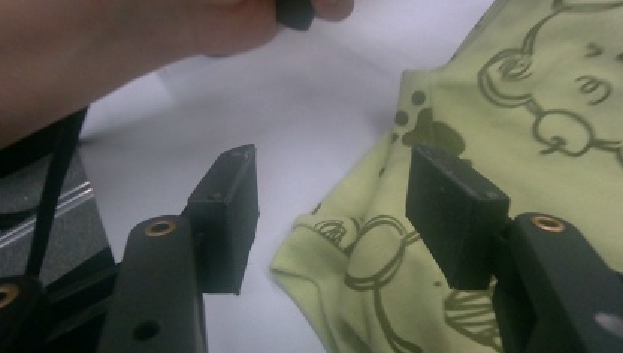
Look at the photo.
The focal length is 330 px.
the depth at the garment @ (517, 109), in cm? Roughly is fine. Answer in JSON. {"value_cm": 14}
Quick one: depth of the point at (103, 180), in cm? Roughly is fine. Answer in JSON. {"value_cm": 19}
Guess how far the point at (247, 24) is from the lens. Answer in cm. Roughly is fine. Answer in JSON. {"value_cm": 15}
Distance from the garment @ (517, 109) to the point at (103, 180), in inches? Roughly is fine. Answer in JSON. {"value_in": 9}
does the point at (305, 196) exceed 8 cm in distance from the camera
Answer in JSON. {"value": true}
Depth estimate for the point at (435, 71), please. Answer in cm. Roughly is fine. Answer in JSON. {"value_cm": 16}
